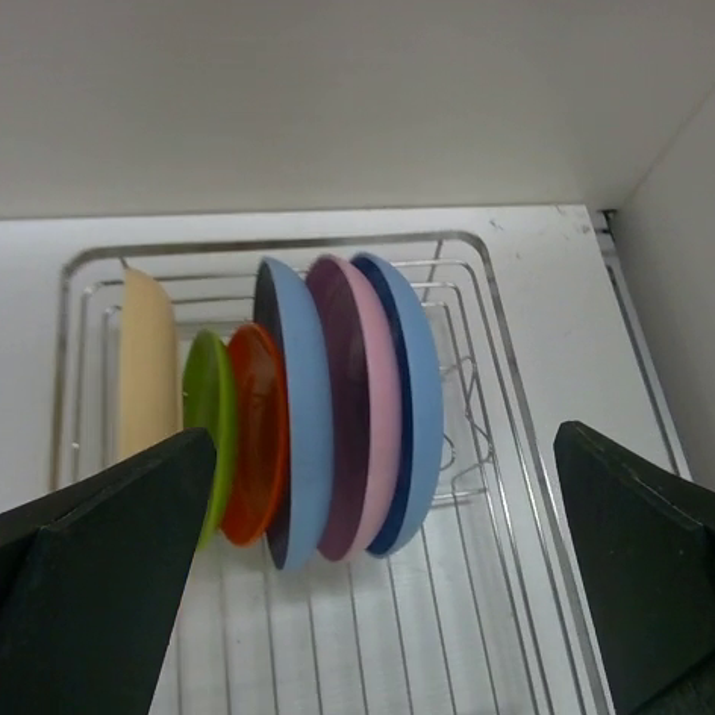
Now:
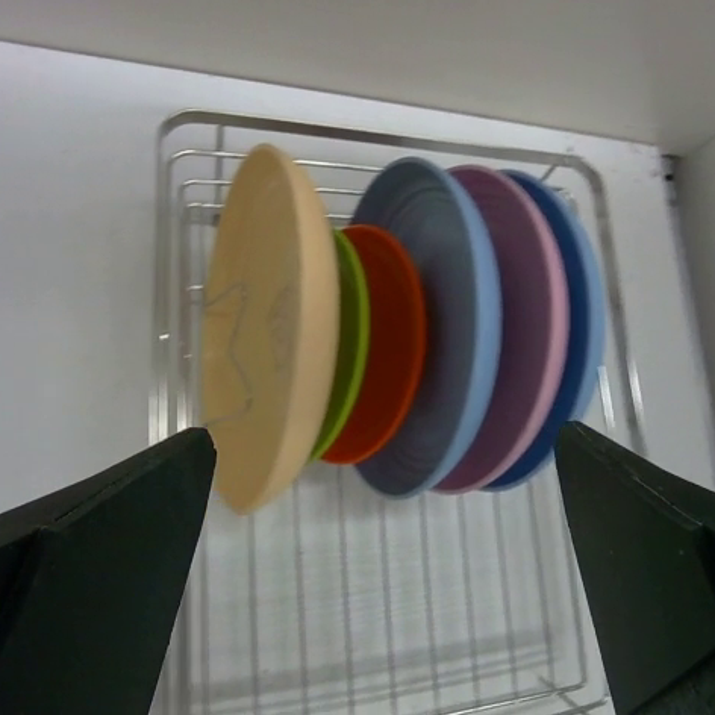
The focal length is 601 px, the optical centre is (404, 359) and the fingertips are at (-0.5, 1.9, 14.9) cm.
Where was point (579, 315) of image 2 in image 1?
[405, 381]
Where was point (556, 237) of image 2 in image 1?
[384, 307]
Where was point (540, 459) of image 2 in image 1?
[399, 528]
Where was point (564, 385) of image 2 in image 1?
[404, 451]
